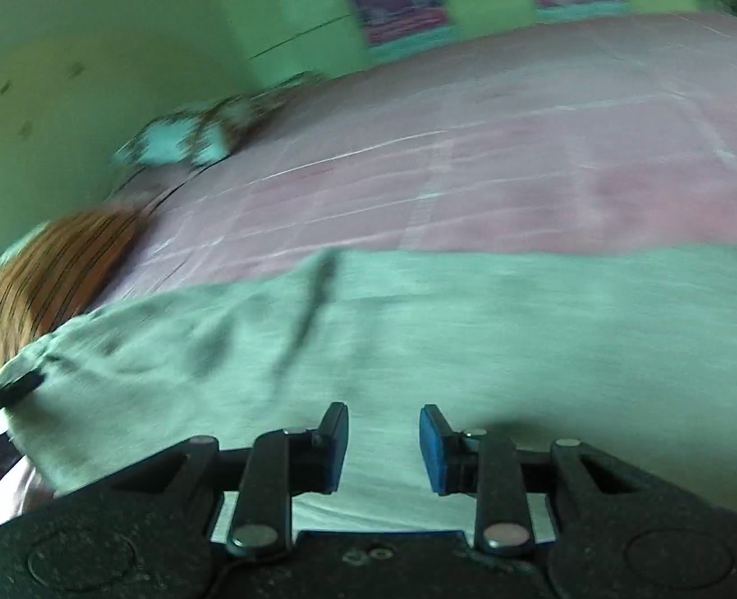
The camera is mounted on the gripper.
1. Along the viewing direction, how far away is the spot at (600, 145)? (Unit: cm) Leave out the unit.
35.8
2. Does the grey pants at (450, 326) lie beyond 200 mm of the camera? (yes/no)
yes
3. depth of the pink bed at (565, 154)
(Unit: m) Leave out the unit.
0.369
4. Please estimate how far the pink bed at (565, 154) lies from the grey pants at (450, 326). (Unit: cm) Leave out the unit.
24.2
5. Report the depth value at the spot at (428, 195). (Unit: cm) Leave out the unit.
40.6
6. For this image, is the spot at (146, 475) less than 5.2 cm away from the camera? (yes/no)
no
